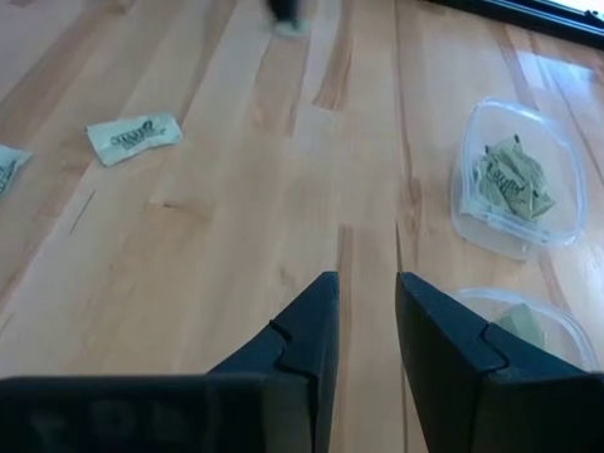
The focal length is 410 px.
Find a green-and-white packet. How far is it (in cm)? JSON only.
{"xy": [122, 137], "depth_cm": 29.1}
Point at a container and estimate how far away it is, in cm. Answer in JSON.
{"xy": [561, 222], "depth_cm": 32.4}
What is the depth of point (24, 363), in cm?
20.0
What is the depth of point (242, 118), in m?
0.336
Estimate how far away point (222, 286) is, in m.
0.248
